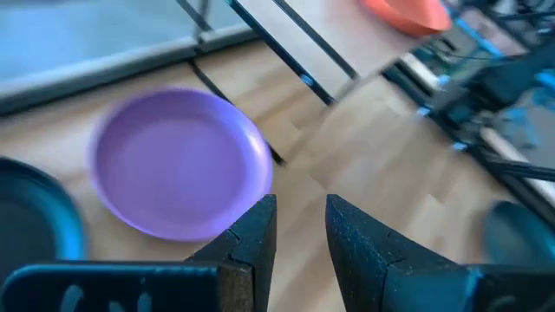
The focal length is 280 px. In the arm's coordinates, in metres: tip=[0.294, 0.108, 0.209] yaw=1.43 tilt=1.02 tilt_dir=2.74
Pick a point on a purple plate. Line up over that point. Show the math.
Purple plate: pixel (182, 167)
Spot straight below the gripper: (205, 298)
Error right in the picture ≈ -0.049 m
Error up in the picture ≈ 0.138 m
Picture right, in the arm's axes = (cos(yaw), sin(yaw)) = (cos(1.43), sin(1.43)) = (0.140, 0.990)
Picture up, in the arm's axes = (-sin(yaw), cos(yaw)) = (-0.990, 0.140)
Move = error right × picture right + error up × picture up = -0.049 × (0.140, 0.990) + 0.138 × (-0.990, 0.140) = (-0.143, -0.029) m
New position = tip + move = (0.294, 0.108) + (-0.143, -0.029) = (0.151, 0.079) m
Distance to move = √((-0.143)² + (-0.029)²) = 0.146 m
Lined up to begin with (within 0.02 m)? 0.146 ≥ 0.02, so no
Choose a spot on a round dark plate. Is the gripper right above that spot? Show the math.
Round dark plate: pixel (41, 224)
Spot straight below the gripper: (205, 298)
Error right in the picture ≈ -0.154 m
Error up in the picture ≈ 0.047 m
Picture right, in the arm's axes = (cos(yaw), sin(yaw)) = (cos(1.43), sin(1.43)) = (0.140, 0.990)
Picture up, in the arm's axes = (-sin(yaw), cos(yaw)) = (-0.990, 0.140)
Move = error right × picture right + error up × picture up = -0.154 × (0.140, 0.990) + 0.047 × (-0.990, 0.140) = (-0.068, -0.146) m
New position = tip + move = (0.294, 0.108) + (-0.068, -0.146) = (0.226, -0.038) m
Distance to move = √((-0.068)² + (-0.146)²) = 0.161 m
Lined up (within 0.02 m)? 0.161 ≥ 0.02, so no
